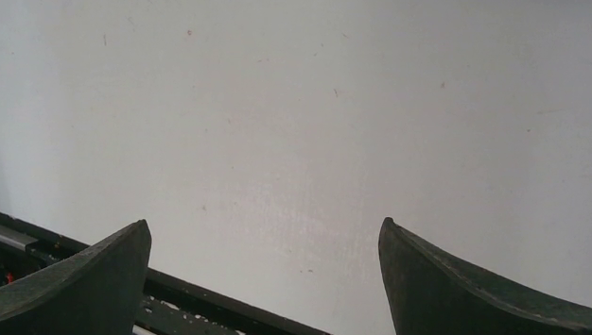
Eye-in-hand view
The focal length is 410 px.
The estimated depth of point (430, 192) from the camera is 30.5cm.
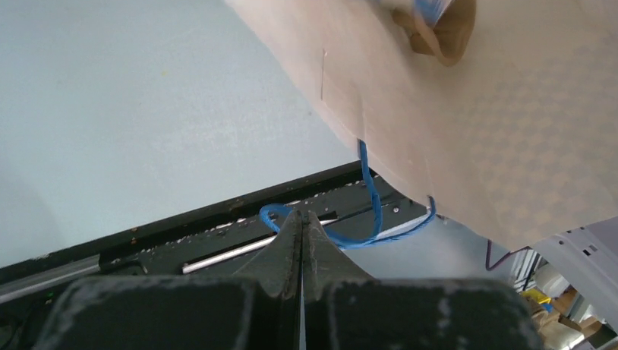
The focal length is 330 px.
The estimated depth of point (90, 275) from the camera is 38.3cm.
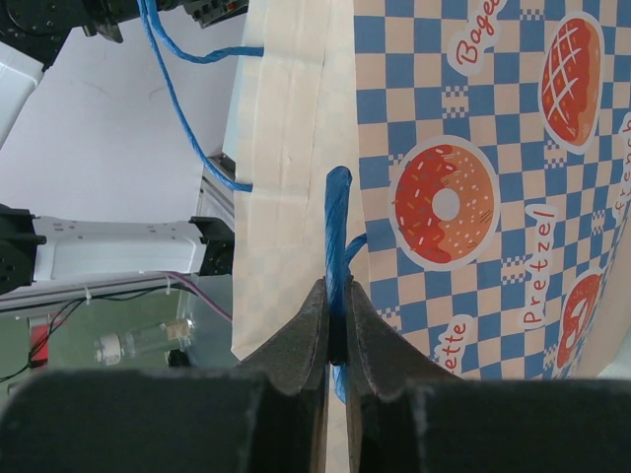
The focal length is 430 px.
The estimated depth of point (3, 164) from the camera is 71.1cm.
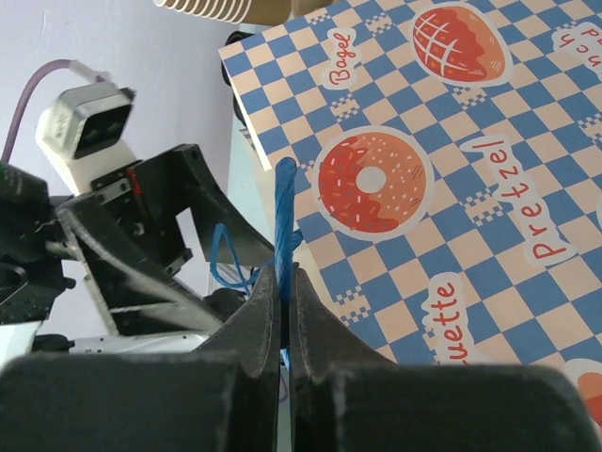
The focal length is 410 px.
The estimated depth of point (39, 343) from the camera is 53.3cm.
